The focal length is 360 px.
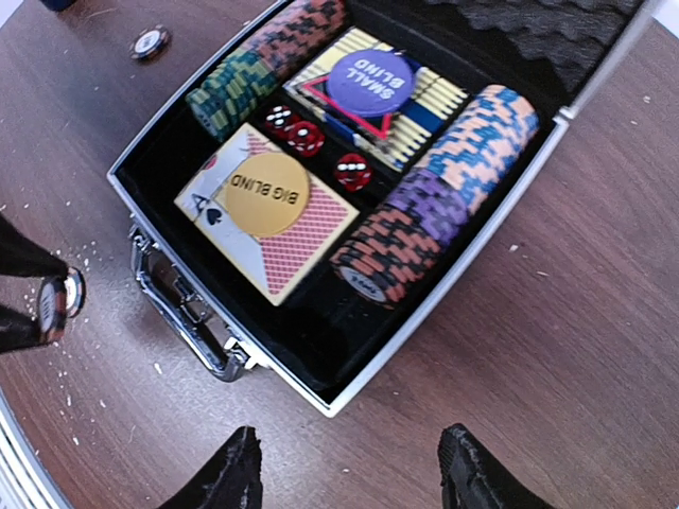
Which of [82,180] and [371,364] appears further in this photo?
[82,180]

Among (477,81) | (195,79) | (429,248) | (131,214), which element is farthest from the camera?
(131,214)

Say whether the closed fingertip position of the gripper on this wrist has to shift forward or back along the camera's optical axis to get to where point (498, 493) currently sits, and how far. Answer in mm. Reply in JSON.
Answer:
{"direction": "back", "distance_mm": 36}

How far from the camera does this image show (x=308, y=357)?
6.68 inches

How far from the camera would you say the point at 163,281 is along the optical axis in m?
0.215

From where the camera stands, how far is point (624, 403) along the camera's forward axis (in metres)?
0.167

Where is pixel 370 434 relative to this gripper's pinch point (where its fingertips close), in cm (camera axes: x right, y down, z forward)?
(1.3, 4.8, 9.3)

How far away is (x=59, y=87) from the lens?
274mm

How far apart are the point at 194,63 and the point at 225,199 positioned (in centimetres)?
14.8

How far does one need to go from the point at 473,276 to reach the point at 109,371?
0.823 ft

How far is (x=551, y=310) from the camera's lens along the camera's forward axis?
185 millimetres

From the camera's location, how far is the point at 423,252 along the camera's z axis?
0.160 metres

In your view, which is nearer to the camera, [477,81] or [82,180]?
[477,81]

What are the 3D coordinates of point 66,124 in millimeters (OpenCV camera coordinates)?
(-269, -123, 260)

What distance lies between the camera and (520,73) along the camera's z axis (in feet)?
0.554

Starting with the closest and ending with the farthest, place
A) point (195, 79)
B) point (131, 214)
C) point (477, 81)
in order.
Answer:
point (477, 81)
point (195, 79)
point (131, 214)

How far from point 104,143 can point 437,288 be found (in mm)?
279

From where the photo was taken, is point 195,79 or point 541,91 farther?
point 195,79

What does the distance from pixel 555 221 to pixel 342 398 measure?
6.29 inches

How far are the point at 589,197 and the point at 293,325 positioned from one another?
7.82 inches

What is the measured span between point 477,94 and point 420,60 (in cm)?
4.5

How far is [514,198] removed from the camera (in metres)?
0.166

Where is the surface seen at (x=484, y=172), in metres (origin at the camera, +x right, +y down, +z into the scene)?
(0.067, -0.038, 0.162)

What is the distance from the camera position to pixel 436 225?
6.27 inches

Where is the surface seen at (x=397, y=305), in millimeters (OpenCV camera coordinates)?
(25, 26, 170)

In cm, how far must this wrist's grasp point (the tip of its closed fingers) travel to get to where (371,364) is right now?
7.1

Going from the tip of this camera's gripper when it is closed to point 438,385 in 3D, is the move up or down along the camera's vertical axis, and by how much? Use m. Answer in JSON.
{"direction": "down", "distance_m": 0.019}
